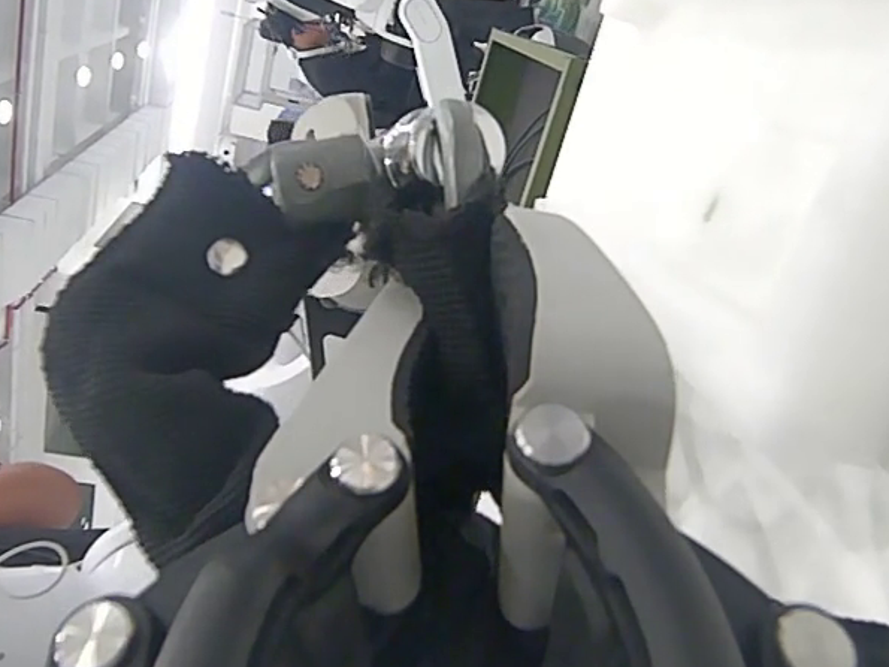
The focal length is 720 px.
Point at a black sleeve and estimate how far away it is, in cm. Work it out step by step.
Position in the image: (145, 340)
Edge pixels: (115, 491), (238, 172)
Span in pixels = √((238 - 115)² + (491 - 172)²) = 342 px
True span ≈ 5.4 cm
Depth = focal length · true span / span in pixels = 720 · 5.4 / 342 = 11.4 cm
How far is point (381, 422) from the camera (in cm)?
10.0
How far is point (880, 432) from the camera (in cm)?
21.4
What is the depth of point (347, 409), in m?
0.103
